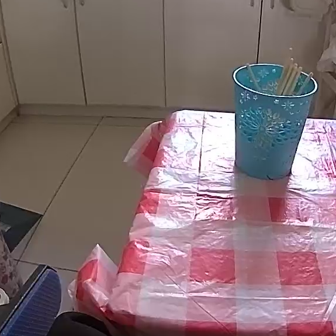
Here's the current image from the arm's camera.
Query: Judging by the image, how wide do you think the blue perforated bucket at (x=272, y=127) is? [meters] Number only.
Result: 0.113
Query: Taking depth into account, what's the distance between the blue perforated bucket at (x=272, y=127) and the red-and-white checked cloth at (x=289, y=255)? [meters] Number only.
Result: 0.190
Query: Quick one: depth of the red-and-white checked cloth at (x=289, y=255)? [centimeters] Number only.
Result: 46.1
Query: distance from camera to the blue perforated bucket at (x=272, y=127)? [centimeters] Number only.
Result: 52.7
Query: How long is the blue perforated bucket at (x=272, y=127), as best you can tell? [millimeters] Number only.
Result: 198
